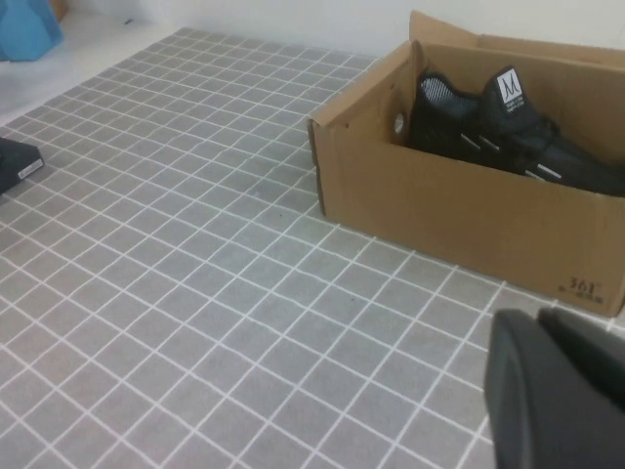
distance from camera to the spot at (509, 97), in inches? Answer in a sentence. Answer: From where the picture was taken, the spot at (509, 97) is about 24.6 inches away.
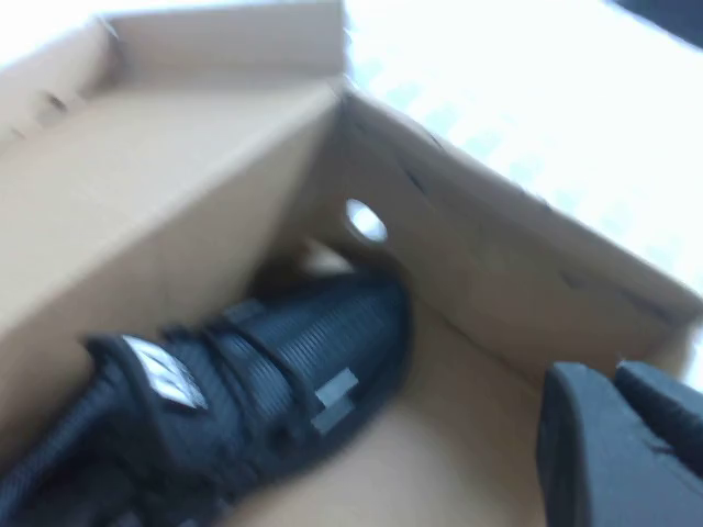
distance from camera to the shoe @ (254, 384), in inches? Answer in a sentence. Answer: From where the picture was taken, the shoe @ (254, 384) is about 11.6 inches away.
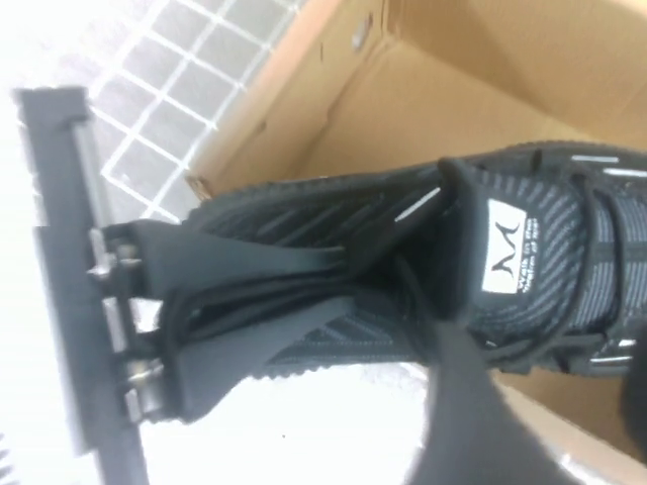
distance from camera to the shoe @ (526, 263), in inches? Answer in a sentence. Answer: From where the picture was taken, the shoe @ (526, 263) is about 7.1 inches away.
